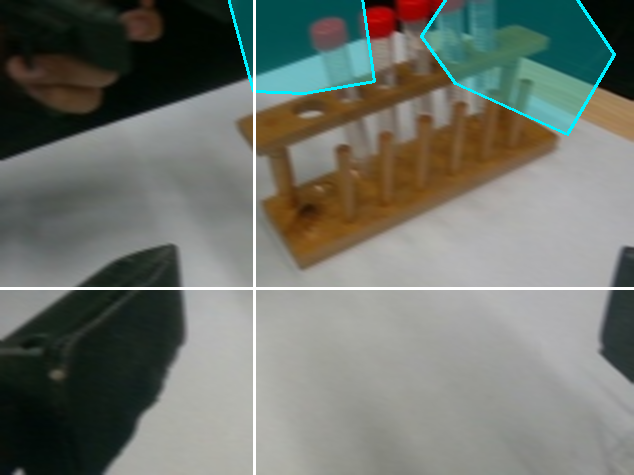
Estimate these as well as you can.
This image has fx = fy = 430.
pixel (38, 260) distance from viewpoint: 33 centimetres
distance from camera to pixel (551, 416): 21 centimetres
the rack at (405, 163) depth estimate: 34 centimetres
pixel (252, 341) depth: 26 centimetres
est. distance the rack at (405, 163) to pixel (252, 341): 18 centimetres
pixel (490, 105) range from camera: 29 centimetres
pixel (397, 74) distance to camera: 30 centimetres
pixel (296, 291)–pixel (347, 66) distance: 15 centimetres
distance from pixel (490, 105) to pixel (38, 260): 35 centimetres
